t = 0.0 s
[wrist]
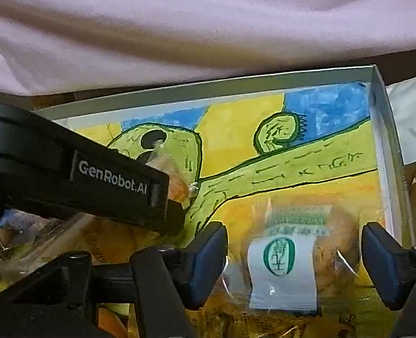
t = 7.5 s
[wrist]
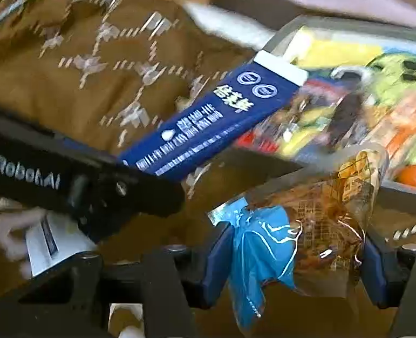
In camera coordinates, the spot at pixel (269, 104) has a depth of 19.9 cm.
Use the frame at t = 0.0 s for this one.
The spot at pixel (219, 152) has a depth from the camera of 30.8 cm.
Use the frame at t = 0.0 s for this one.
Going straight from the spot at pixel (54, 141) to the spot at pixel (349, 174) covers 18.5 cm.
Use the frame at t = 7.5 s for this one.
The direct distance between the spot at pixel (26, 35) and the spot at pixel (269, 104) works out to 39.5 cm.
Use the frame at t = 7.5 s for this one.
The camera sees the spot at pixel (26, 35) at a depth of 45.8 cm.
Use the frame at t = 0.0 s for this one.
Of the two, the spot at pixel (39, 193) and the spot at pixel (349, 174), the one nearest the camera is the spot at pixel (39, 193).
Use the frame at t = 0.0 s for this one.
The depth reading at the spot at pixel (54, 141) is 13.3 cm.
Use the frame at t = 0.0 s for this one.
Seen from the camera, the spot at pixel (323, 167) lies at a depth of 26.1 cm.
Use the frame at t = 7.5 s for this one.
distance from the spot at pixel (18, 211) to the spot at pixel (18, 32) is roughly 25.3 cm
